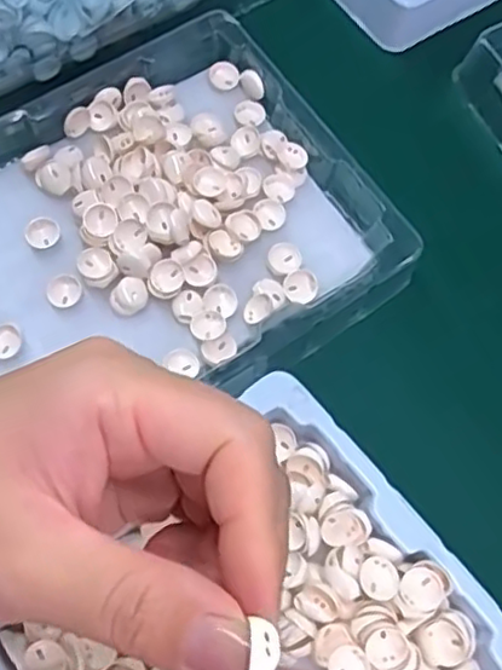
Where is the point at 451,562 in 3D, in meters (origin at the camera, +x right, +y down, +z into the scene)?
(0.077, 0.088, 0.291)

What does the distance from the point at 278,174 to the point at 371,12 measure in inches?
4.70

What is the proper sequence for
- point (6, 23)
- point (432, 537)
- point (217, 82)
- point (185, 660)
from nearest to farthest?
1. point (185, 660)
2. point (432, 537)
3. point (6, 23)
4. point (217, 82)

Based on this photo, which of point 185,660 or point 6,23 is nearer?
point 185,660

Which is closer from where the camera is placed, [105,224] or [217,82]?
[105,224]

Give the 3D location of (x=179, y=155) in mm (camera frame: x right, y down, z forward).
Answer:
(-34, -85, 341)

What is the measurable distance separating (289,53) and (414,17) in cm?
7.4

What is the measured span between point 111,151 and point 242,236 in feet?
0.247

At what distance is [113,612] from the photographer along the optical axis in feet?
0.478

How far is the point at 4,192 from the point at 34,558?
0.240 meters

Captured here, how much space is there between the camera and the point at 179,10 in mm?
391

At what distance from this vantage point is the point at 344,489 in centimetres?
30.5

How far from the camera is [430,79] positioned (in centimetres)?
44.1

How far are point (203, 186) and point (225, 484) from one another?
0.210m

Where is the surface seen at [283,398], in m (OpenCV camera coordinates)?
(0.013, 0.026, 0.305)

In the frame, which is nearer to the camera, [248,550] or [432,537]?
[248,550]

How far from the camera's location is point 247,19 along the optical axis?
1.365ft

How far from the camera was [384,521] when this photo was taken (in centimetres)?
29.2

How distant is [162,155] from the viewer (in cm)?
34.7

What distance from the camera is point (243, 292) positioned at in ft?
1.100

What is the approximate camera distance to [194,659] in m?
0.148

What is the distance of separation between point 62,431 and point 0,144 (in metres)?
0.252

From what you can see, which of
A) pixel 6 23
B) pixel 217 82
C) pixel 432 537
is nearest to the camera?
pixel 432 537
